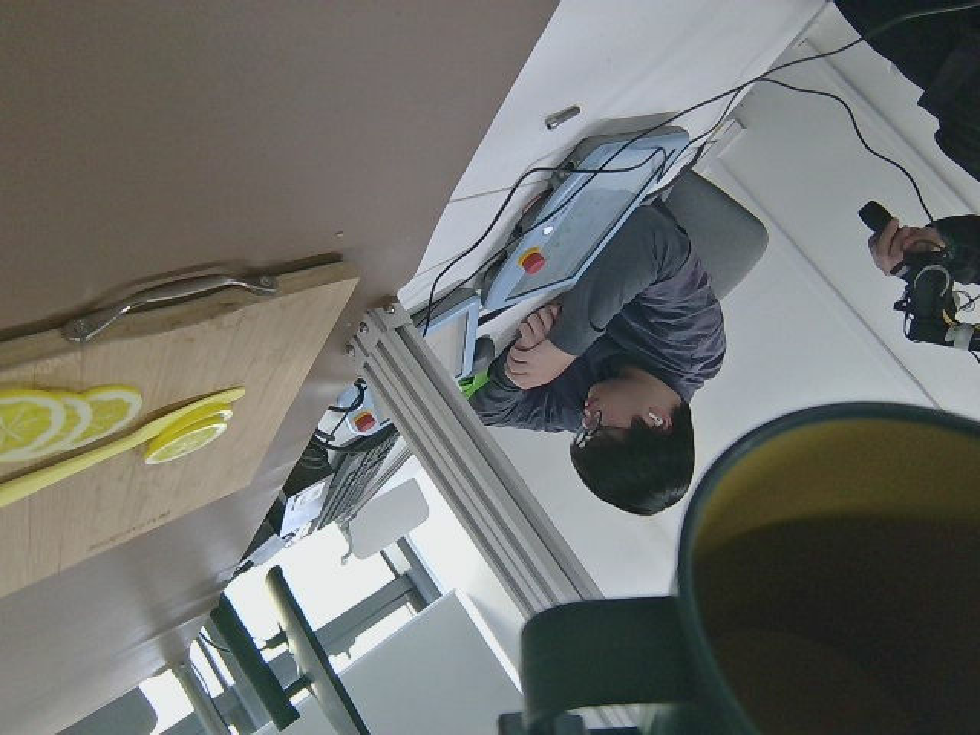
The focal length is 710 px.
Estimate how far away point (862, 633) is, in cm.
16.6
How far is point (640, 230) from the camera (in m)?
1.141
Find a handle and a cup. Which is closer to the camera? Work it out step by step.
Handle: pixel (597, 651), depth ≈ 11.4 cm
Cup: pixel (821, 611), depth ≈ 16.7 cm
Compare the depths: 11.4 < 16.7
Answer: handle
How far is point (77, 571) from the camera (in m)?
0.657
